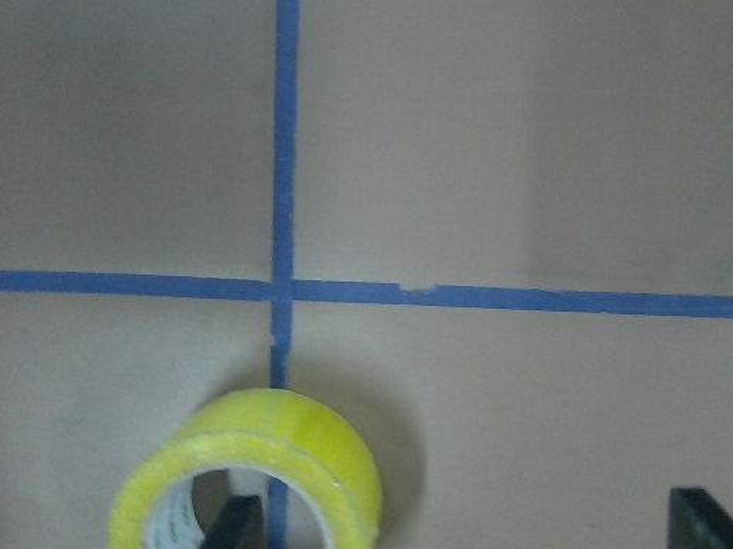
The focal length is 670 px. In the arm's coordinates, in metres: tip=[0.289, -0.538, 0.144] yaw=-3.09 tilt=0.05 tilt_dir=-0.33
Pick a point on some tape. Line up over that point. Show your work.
Tape: pixel (277, 432)
Where the gripper would land: (455, 366)
Gap right in the picture ≈ -0.074 m
Gap up in the picture ≈ -0.018 m
Picture right, in the arm's axes = (cos(yaw), sin(yaw)) = (cos(-3.09), sin(-3.09)) = (-0.999, -0.052)
Picture up, in the arm's axes = (-sin(yaw), cos(yaw)) = (0.052, -0.999)
Move = gap right × picture right + gap up × picture up = -0.074 × (-0.999, -0.052) + (-0.018) × (0.052, -0.999) = (0.073, 0.022) m
Target = tip + move = (0.289, -0.538) + (0.073, 0.022) = (0.362, -0.516) m
Distance to move = √(0.073² + 0.022²) = 0.076 m
Lined up before moving (within 0.02 m)? 0.076 ≥ 0.02, so no
